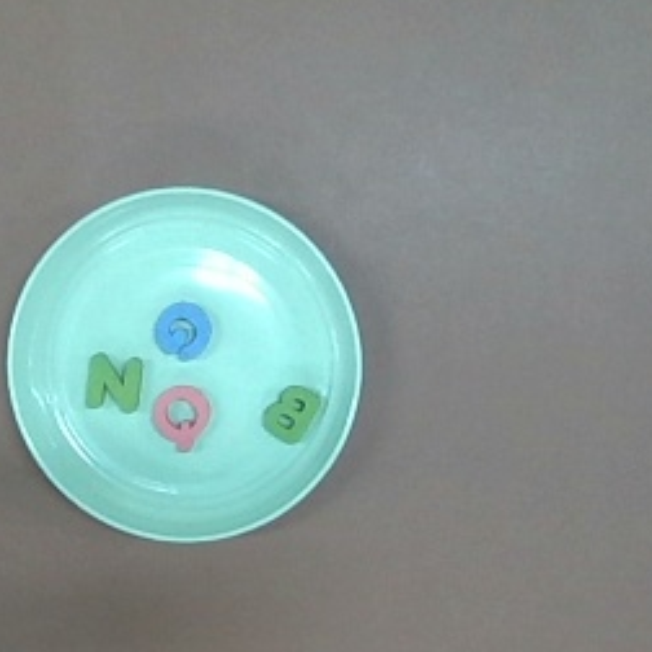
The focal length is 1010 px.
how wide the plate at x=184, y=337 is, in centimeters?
approx. 19.8 centimeters

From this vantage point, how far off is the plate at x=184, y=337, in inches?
approx. 22.8 inches

